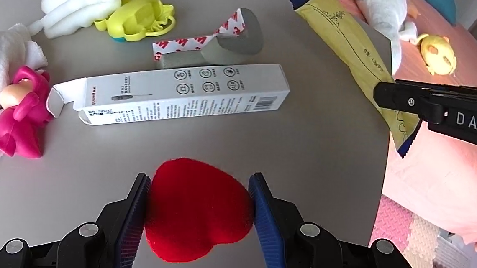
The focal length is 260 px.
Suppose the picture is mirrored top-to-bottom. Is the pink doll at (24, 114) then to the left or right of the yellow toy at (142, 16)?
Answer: Left.
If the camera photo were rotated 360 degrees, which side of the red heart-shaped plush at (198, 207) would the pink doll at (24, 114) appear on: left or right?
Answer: Left.
